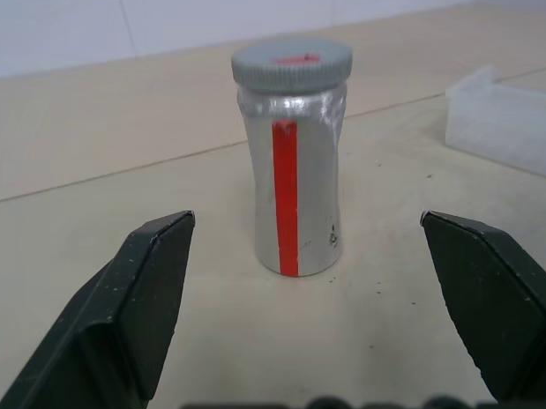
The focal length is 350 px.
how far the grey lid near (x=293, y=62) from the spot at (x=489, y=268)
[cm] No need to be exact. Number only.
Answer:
10
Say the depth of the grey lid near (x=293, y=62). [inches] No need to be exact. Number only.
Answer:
5
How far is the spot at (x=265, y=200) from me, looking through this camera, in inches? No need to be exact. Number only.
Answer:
7
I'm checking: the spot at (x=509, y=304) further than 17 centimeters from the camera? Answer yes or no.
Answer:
No
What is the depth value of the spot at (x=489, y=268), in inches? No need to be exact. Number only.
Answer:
3
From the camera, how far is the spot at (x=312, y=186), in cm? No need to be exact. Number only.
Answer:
16
